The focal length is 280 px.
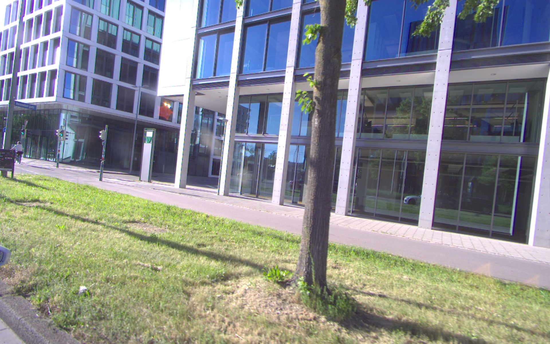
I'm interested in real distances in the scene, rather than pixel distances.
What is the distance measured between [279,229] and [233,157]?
10.3 m

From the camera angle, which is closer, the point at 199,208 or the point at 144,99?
the point at 199,208

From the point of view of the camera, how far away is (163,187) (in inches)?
746

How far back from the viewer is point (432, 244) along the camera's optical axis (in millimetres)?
9020

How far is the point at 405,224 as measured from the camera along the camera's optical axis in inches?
561

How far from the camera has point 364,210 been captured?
681 inches

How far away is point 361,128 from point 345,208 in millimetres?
4700

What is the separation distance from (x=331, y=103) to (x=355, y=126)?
1148 cm

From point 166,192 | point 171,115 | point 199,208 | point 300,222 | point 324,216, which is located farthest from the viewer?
point 171,115

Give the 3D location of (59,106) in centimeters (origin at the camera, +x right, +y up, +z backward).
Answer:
(-2488, 808, -3243)

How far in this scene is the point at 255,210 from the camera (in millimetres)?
12672

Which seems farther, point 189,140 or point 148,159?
point 148,159

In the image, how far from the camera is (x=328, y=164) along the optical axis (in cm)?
309

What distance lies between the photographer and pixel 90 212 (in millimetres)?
6794

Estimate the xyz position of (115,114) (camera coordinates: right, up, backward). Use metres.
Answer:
(-19.82, 7.73, -34.76)

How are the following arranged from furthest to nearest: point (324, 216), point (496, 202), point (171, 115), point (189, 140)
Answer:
1. point (171, 115)
2. point (189, 140)
3. point (496, 202)
4. point (324, 216)

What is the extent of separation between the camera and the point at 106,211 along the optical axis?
7078mm

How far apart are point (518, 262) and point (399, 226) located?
4.37 meters

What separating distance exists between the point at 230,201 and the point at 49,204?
27.4 feet

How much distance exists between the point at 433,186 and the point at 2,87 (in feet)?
181

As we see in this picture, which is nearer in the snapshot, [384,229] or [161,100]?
[384,229]

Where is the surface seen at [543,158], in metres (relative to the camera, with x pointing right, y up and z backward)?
(9.70, 0.73, -10.25)

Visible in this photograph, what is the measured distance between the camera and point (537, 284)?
19.4 feet
